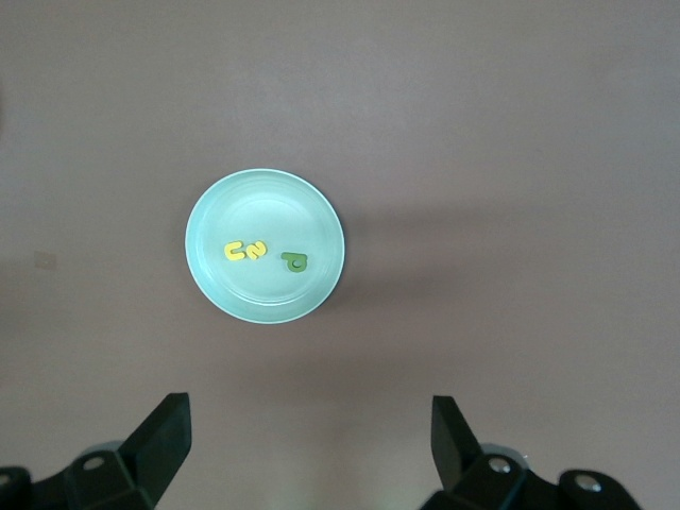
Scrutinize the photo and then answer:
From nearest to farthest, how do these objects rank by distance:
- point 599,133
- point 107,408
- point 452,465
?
point 452,465 → point 599,133 → point 107,408

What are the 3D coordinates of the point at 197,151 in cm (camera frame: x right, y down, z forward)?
(-18.2, -13.2, 51.2)

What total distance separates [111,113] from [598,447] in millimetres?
811

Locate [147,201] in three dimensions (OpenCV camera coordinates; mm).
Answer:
(-252, -71, 526)

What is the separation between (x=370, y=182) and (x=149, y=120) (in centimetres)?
28.3

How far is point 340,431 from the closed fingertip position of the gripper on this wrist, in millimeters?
479

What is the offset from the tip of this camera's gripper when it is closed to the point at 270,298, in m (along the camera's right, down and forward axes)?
(-0.085, -0.005, 0.384)

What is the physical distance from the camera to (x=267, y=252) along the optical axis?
0.535m

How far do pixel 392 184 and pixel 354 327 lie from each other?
0.653 ft

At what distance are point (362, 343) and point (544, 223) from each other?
0.287m

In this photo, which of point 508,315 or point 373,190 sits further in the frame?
point 508,315

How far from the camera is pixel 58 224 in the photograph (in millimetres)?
534

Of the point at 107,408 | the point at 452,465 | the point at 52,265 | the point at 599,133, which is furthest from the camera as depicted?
the point at 107,408

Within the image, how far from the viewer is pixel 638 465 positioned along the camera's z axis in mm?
604

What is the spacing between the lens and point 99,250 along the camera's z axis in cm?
54.2

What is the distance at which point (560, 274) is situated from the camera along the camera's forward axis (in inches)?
21.39

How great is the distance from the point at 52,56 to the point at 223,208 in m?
0.268

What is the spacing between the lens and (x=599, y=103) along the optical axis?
49.4cm

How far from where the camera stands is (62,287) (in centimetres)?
55.4

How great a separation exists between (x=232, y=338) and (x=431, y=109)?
39.8 centimetres

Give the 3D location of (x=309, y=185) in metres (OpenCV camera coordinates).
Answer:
(-0.040, -0.086, 0.495)

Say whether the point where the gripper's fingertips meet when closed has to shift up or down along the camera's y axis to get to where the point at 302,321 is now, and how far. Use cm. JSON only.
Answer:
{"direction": "down", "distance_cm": 2.9}

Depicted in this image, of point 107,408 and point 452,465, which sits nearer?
point 452,465

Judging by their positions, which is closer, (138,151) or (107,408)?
(138,151)

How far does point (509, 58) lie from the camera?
1.587 feet

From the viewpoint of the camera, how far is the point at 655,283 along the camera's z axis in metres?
0.544

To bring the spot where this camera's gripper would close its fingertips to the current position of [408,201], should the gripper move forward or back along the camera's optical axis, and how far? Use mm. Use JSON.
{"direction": "forward", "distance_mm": 360}
